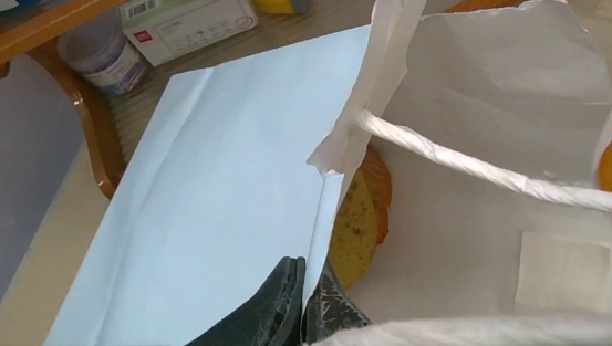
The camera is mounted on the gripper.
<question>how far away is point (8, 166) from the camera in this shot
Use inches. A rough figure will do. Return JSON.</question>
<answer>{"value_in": 17}</answer>
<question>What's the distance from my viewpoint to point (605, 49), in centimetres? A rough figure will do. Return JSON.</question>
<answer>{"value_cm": 38}</answer>
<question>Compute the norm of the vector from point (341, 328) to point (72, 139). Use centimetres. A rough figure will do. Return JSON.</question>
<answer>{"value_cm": 48}</answer>
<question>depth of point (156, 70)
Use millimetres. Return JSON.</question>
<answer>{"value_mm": 478}</answer>
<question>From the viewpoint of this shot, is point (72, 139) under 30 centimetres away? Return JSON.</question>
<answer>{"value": false}</answer>
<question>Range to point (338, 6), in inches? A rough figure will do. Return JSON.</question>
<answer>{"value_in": 18}</answer>
